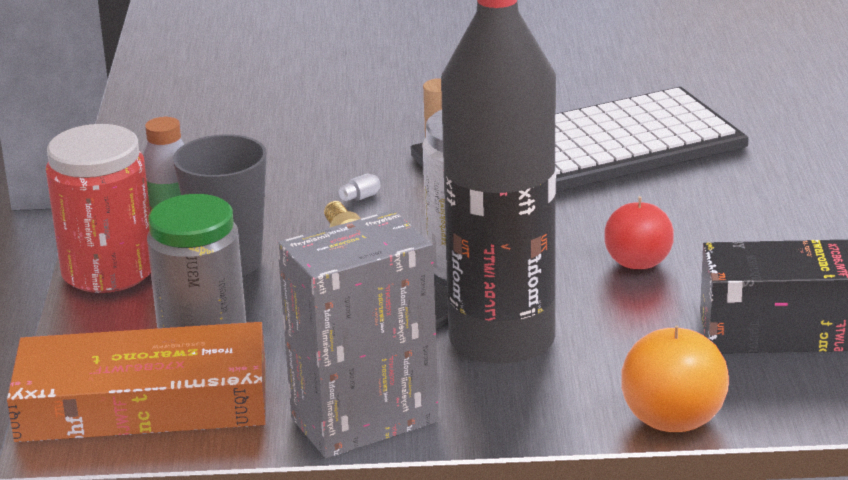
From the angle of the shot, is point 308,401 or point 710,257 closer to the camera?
point 308,401

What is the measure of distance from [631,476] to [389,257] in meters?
0.250

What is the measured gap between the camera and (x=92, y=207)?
160.3 centimetres

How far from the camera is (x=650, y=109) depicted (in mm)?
1896

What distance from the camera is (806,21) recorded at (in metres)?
2.120

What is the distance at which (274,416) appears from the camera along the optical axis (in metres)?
1.477

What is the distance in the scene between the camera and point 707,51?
80.98 inches

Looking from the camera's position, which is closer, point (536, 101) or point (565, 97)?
point (536, 101)

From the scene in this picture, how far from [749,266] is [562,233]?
239 mm

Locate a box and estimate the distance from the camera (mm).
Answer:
(359, 331), 1389 mm

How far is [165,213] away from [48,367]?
0.514ft

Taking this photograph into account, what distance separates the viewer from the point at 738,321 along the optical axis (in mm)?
1519

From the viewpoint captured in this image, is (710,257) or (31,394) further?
(710,257)

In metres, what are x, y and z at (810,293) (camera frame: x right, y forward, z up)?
(0.305, 1.506, -0.042)

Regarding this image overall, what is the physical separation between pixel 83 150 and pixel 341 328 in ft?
1.148

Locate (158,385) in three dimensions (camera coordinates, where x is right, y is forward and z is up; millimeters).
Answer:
(-202, 1447, -111)

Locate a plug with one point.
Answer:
[360, 187]

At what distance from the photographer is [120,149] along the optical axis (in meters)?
1.606

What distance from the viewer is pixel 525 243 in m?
1.483
